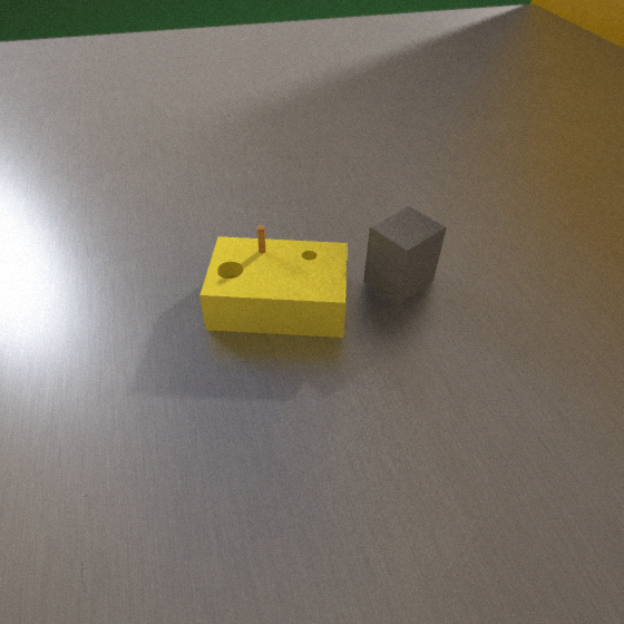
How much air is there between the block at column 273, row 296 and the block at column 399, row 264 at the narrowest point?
1.5 cm
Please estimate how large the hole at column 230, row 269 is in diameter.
1.9 cm
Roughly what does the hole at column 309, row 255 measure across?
1.1 cm
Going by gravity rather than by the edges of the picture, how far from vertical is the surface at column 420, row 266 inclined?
0°
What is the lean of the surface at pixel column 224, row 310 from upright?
0°
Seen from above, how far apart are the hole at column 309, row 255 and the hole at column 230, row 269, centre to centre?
6.0 cm
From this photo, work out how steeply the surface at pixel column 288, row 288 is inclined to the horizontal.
0°
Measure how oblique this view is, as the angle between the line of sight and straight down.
45°
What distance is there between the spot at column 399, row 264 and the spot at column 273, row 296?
9.5 cm
